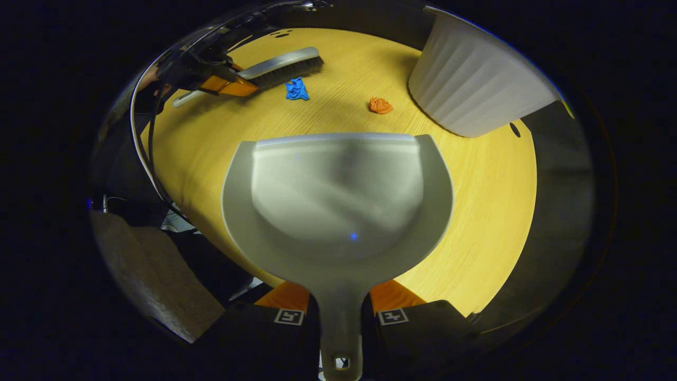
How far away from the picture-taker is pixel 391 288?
94 millimetres

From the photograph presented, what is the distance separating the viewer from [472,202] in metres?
0.209

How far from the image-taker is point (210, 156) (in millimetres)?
217

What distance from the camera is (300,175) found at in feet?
0.542

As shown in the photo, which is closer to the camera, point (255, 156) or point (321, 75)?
point (255, 156)

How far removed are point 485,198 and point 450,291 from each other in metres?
0.190

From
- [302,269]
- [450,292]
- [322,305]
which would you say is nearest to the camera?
[322,305]

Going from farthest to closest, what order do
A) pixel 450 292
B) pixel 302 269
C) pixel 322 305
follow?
pixel 450 292, pixel 302 269, pixel 322 305

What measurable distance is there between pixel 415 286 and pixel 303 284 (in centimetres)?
18.1

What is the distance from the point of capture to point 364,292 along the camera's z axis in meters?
0.094

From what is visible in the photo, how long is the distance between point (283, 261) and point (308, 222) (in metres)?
0.049

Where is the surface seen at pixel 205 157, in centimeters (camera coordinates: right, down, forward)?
(-23.1, -7.2, 21.7)

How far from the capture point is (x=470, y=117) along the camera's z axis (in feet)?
0.480

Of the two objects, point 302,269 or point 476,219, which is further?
point 476,219

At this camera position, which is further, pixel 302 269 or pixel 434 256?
pixel 434 256

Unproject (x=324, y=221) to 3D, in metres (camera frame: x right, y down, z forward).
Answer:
(-0.014, 0.029, 0.158)

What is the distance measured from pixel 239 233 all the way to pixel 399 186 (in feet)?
0.508

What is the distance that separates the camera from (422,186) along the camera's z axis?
0.513 ft

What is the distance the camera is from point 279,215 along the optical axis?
0.159 metres

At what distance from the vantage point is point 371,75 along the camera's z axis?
0.774 feet

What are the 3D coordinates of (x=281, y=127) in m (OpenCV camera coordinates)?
(-0.086, -0.114, 0.223)

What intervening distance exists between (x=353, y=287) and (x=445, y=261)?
0.183m

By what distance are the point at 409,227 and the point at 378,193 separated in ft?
0.155
